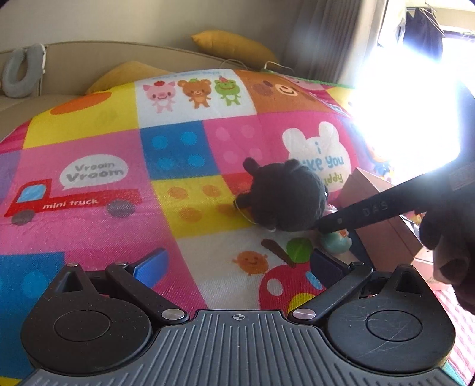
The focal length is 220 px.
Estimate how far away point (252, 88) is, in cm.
37.7
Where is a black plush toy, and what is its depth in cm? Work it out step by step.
Pixel: (286, 199)
Opposite edges: (251, 187), (325, 204)
Size in pixels = sqrt((325 - 251)**2 + (204 - 187)**2) = 76 px
Actual size ~ 8.2 cm
Depth = focal length * actual size / size in pixels = 220 * 8.2 / 76 = 23.7 cm
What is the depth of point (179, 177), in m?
0.27
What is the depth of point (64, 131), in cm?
23.9
